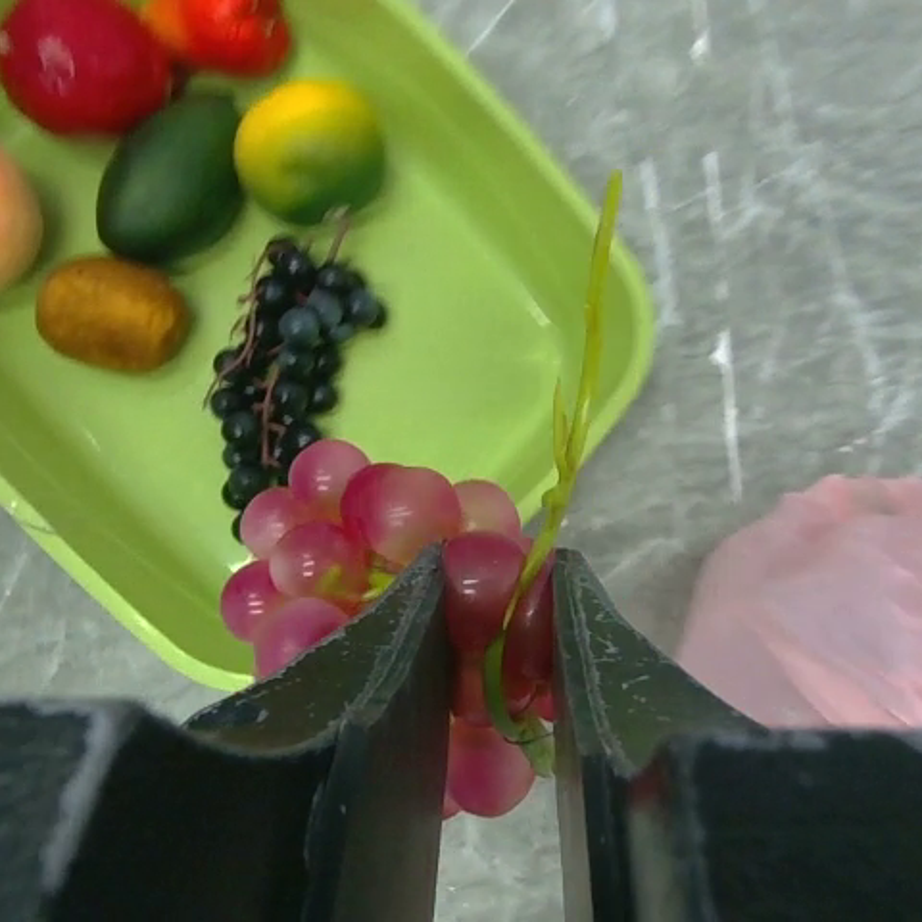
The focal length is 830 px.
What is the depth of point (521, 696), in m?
0.138
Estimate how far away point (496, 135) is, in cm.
40.6
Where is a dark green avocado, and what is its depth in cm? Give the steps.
Position in the image: (173, 177)
Opposite edges: (169, 102), (169, 266)
Apparent size = 266 - 102 = 164 px
Real size ≈ 7.7 cm
Depth = focal length * real size / apparent size = 830 * 7.7 / 164 = 39.0 cm
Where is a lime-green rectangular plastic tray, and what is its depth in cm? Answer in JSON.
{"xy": [536, 212], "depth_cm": 42.2}
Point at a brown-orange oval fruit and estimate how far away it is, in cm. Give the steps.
Position in the image: (112, 314)
Opposite edges: (97, 365), (128, 262)
Apparent size = sqrt((128 - 97)^2 + (365 - 262)^2) = 108 px
Real size ≈ 5.2 cm
Depth = focal length * real size / apparent size = 830 * 5.2 / 108 = 40.0 cm
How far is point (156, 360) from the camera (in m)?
0.404
